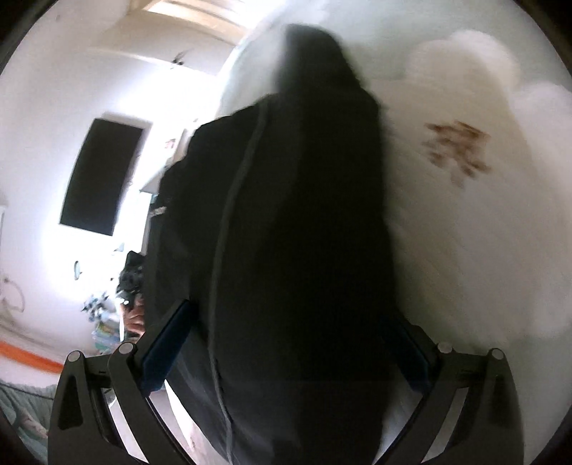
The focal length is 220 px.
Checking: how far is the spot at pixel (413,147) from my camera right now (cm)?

Roughly 10.4 cm.

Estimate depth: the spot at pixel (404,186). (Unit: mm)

Roughly 107 mm.

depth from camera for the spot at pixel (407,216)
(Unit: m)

Roughly 0.105 m.

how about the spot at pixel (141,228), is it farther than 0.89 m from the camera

Yes.

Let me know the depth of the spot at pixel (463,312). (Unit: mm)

Roughly 72 mm.

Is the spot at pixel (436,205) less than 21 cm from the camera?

Yes.

